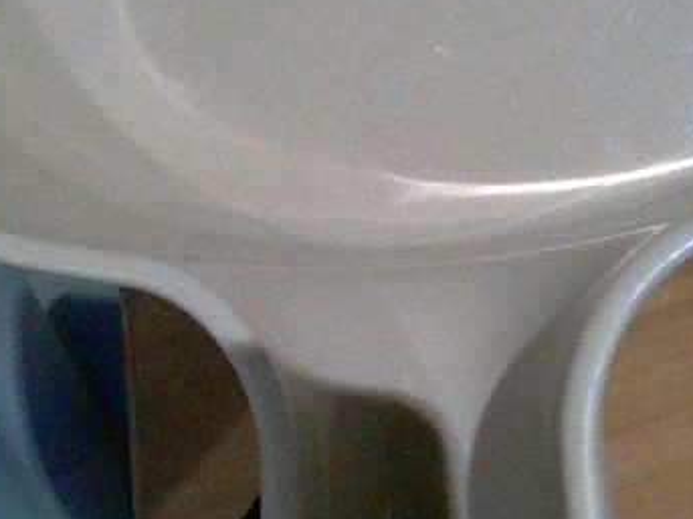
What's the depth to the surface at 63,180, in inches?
6
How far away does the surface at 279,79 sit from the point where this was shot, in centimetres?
15
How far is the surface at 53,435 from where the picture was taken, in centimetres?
64
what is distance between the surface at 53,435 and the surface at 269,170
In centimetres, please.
56
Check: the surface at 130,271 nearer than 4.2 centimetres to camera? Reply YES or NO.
NO
